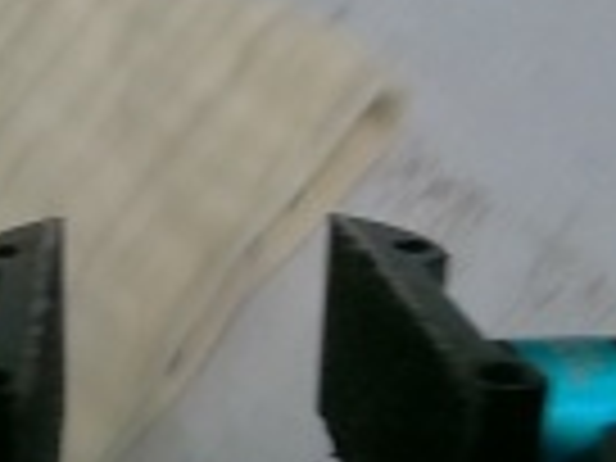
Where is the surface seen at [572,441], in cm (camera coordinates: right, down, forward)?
(2.0, 1.6, 8.1)

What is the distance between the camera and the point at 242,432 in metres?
0.141

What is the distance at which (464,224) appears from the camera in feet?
0.548

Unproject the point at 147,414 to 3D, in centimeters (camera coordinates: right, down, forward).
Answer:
(-2.3, 2.7, 14.0)

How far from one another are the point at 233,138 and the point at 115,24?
34mm

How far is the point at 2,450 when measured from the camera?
0.226ft

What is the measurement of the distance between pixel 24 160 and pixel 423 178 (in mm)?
67

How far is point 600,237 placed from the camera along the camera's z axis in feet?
0.556

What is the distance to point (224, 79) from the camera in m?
0.178

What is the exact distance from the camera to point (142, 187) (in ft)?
0.532

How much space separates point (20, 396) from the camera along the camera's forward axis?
2.72 inches

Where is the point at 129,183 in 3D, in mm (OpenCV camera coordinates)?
(-30, -8, 162)

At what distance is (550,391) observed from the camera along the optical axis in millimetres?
83

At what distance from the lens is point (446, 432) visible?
79mm

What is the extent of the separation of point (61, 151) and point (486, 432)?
107mm
